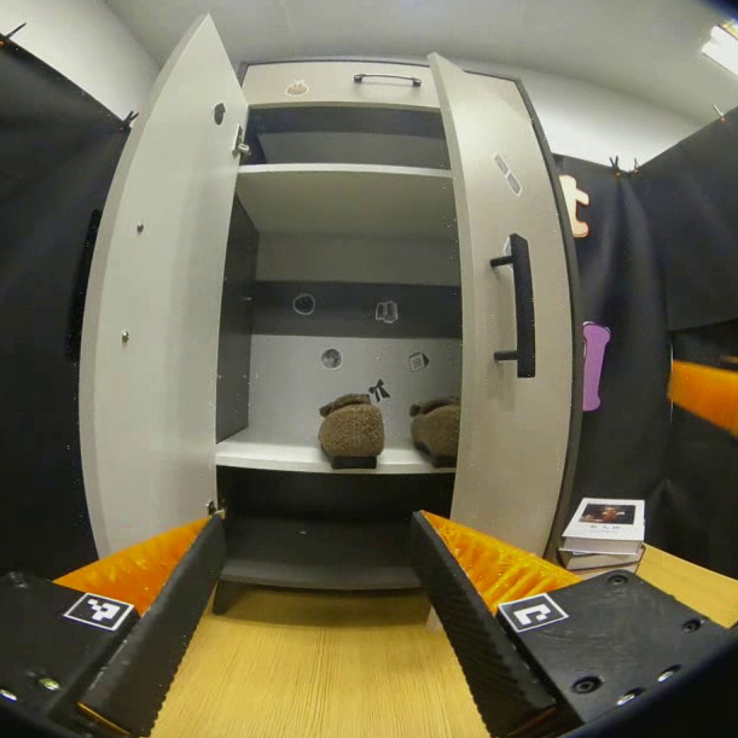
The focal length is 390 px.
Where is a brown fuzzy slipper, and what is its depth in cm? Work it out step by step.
Location: (353, 418)
Edge pixels: (319, 431), (384, 431)
Size in the image = 384 - 319 = 65 px
Real size ≈ 7.7 cm
Depth = focal length · real size / size in the image = 390 · 7.7 / 65 = 46.2 cm
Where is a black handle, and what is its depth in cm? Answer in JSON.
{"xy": [530, 366], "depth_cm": 33.3}
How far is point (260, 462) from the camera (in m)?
0.472
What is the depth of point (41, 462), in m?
0.743
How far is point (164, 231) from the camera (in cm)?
33.2
